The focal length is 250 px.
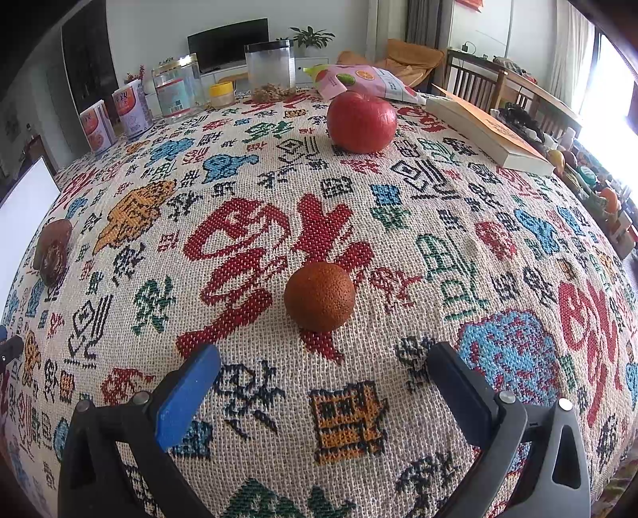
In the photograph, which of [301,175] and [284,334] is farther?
[301,175]

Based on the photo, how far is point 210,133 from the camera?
0.27m

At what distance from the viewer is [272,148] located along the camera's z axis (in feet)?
0.73

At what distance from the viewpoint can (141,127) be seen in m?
0.32

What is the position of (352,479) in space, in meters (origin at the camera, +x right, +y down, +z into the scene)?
(0.013, 0.087, 0.076)

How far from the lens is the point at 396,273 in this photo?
13.8 centimetres

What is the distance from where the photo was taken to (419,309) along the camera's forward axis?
4.81 inches

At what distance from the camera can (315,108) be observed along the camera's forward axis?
0.31m

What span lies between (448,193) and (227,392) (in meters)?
0.21

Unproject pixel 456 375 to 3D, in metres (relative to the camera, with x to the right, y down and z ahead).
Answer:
(0.051, 0.039, 0.078)

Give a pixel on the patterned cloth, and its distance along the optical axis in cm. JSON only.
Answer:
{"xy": [247, 247], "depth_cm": 14.9}

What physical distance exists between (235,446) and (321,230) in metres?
0.13

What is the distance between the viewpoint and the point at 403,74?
46.88 inches

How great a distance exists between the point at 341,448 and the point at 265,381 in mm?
46

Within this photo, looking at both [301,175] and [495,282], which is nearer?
[495,282]

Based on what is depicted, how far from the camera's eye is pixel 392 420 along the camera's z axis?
91 millimetres

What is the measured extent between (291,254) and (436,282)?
8.7 cm

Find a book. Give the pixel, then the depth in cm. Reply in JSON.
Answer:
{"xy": [488, 131], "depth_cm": 23.0}

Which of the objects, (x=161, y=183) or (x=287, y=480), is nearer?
(x=287, y=480)
